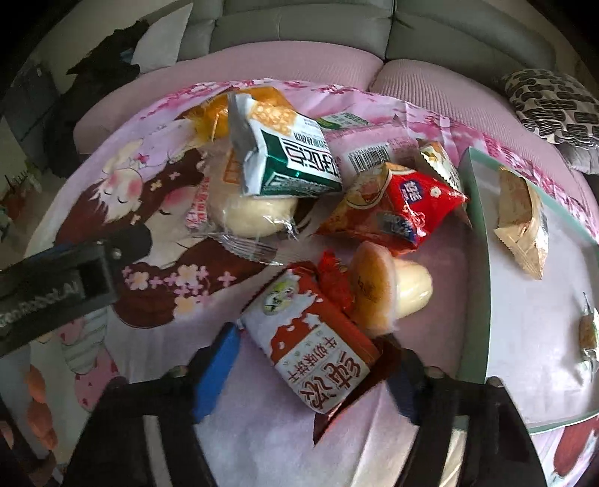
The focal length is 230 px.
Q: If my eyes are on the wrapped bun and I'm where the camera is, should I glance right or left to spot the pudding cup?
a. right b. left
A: a
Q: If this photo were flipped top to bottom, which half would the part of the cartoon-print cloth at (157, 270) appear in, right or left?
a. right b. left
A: b
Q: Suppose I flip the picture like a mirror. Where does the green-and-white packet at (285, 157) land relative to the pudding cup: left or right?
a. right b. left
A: a
